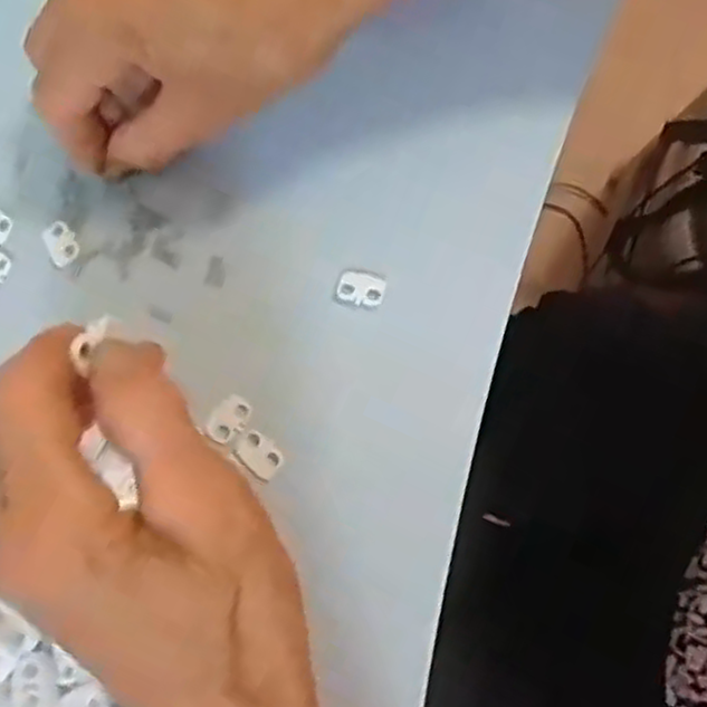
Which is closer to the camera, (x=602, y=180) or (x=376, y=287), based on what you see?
(x=376, y=287)

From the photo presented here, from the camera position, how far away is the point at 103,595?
0.19 m

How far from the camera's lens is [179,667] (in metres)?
0.19

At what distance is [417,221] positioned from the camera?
0.31 metres

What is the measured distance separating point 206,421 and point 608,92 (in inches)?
32.10

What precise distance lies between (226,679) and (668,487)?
0.39 meters

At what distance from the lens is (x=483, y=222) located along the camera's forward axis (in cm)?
31.0

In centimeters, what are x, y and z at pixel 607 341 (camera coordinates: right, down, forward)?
(16.3, -0.8, 52.7)

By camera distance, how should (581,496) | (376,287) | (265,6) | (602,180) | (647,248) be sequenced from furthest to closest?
1. (602,180)
2. (647,248)
3. (581,496)
4. (376,287)
5. (265,6)

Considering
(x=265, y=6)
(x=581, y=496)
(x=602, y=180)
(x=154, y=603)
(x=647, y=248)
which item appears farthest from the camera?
(x=602, y=180)

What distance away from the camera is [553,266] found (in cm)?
111.5

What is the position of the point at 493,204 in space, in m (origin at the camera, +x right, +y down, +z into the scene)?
(0.053, -0.057, 0.310)

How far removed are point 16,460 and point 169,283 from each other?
13.7 centimetres

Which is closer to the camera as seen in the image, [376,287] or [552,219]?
[376,287]

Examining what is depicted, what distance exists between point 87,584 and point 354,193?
18.1 centimetres

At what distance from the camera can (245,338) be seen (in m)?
0.31

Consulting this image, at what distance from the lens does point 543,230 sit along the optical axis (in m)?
1.10

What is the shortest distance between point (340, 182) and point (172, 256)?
7.3cm

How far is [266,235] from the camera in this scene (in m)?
0.32

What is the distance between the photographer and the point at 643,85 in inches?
36.71

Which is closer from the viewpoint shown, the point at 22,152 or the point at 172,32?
the point at 172,32

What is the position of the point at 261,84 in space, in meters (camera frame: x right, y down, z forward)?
(-0.030, -0.088, 0.262)

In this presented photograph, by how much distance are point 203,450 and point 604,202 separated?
39.16 inches
